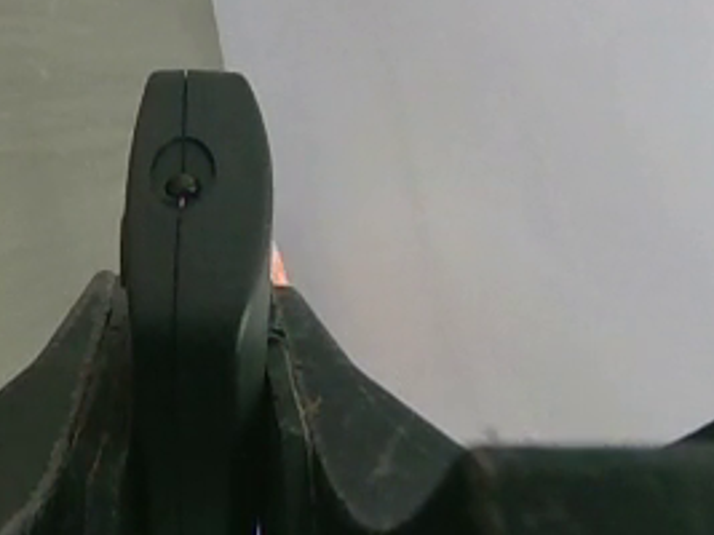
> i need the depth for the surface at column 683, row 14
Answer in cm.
It's about 71.2 centimeters away.
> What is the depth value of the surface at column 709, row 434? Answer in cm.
Looks like 24.9 centimeters.
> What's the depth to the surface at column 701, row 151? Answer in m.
The camera is 0.726 meters from the surface at column 701, row 151.
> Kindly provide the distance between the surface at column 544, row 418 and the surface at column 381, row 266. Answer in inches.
That's roughly 6.1 inches.
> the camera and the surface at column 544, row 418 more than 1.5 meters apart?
no
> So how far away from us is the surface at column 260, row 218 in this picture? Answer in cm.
I'd estimate 10.2 centimeters.
